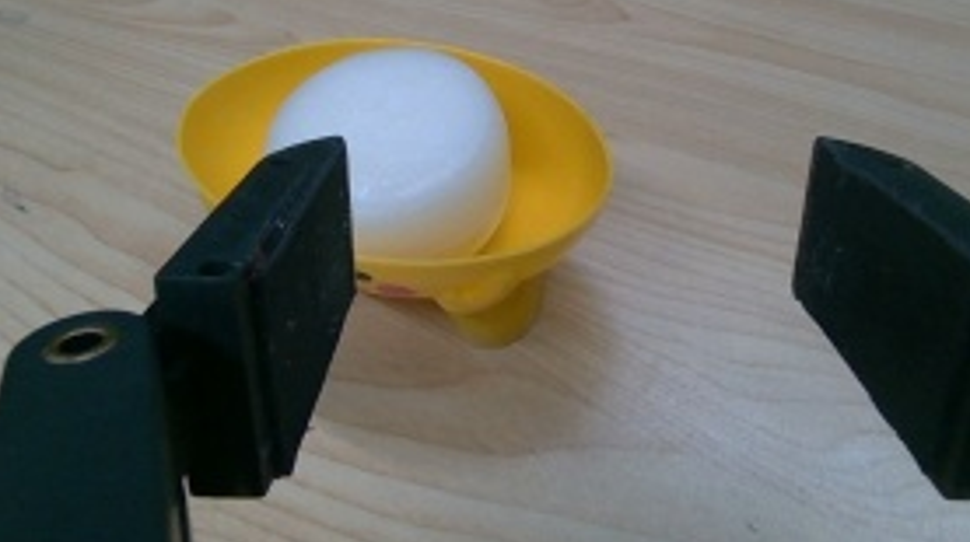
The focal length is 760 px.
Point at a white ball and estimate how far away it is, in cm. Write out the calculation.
Pixel: (404, 103)
Opposite edges: (331, 64), (483, 238)
Size in the image = √((483 - 331)² + (238 - 64)²) = 231 px
True size ≈ 6.6 cm
Distance = focal length · true size / size in the image = 760 · 6.6 / 231 = 21.7 cm
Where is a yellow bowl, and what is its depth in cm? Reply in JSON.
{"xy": [485, 284], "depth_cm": 18.9}
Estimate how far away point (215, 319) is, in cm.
7.0
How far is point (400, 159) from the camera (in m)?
0.191
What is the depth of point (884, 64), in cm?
28.3
